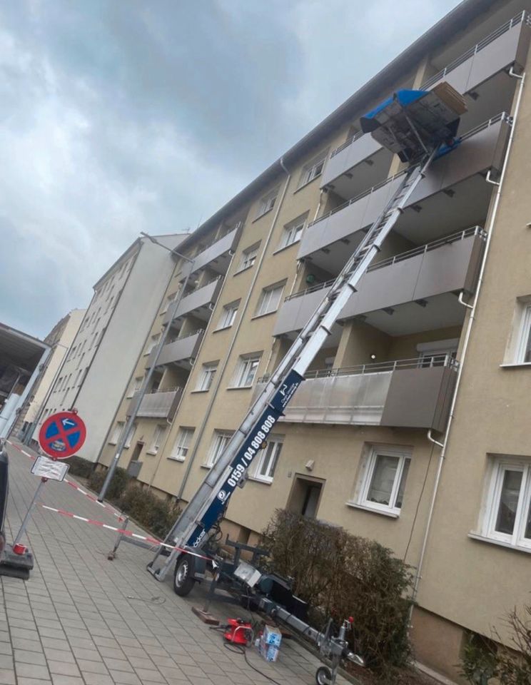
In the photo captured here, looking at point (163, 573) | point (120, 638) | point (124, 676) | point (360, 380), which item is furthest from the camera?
point (360, 380)

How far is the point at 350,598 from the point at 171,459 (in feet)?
44.7

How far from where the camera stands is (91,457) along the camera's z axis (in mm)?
29891

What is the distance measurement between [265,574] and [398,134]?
31.7 feet

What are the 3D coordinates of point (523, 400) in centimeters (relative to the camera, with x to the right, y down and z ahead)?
(385, 87, 789)

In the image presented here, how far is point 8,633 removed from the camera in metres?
4.73

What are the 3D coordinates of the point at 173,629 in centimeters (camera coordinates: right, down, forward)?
(-110, 343, 632)

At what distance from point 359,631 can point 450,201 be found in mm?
8966

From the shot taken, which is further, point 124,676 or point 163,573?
point 163,573

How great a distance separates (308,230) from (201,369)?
757 cm

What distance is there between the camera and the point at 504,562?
7.08 metres

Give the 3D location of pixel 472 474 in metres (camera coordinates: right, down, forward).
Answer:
(3.17, 2.01, 8.09)

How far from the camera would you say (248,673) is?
5.59 metres

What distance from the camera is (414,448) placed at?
9438 millimetres

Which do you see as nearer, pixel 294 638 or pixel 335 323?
pixel 294 638

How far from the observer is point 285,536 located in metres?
8.41

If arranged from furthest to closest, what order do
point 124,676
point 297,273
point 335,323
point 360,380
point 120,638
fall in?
point 297,273, point 335,323, point 360,380, point 120,638, point 124,676

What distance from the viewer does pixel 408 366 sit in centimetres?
1228

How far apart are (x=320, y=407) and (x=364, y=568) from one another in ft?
17.4

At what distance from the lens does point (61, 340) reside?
2331 inches

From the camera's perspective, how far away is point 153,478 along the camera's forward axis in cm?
2047

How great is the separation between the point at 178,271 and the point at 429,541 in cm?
2835
